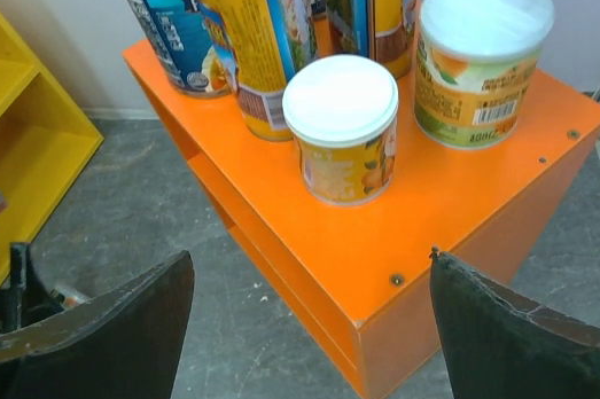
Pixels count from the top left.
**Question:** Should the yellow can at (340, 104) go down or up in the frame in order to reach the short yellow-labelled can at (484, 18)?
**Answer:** up

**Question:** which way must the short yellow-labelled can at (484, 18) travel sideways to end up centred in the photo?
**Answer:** left

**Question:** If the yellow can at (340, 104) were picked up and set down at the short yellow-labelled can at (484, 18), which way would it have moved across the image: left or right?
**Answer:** right

